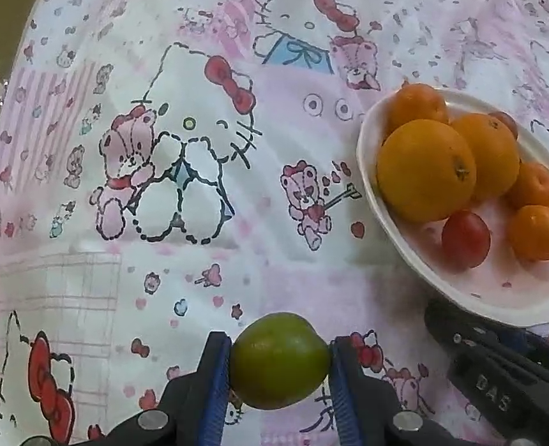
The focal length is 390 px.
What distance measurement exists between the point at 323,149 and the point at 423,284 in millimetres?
104

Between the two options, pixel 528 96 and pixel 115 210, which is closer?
pixel 115 210

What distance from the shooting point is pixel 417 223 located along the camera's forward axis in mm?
231

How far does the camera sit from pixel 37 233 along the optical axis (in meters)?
0.20

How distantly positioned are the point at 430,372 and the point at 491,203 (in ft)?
0.46

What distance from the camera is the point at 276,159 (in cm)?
23.3

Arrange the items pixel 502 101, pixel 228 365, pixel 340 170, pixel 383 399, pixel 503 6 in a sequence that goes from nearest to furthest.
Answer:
1. pixel 383 399
2. pixel 228 365
3. pixel 340 170
4. pixel 502 101
5. pixel 503 6

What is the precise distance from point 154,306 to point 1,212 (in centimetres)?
15.3

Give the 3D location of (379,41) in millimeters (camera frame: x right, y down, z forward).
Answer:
(91, -160, 311)

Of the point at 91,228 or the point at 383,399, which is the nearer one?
the point at 383,399

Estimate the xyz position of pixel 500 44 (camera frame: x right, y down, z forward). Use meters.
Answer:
(0.254, -0.207, 0.360)

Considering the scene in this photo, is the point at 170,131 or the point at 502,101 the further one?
the point at 502,101

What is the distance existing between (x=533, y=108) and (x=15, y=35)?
928 mm

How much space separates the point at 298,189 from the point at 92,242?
11.9 centimetres

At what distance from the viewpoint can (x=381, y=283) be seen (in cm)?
21.8

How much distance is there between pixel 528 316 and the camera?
0.20m

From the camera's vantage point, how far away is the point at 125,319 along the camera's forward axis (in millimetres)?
171

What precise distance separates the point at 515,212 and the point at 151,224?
0.26 m

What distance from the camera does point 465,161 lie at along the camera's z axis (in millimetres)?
207

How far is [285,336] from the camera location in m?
0.12

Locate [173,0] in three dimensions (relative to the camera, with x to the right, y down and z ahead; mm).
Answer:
(-79, -176, 267)

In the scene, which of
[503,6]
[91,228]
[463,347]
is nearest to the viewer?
[463,347]

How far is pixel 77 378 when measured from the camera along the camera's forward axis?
0.16 meters
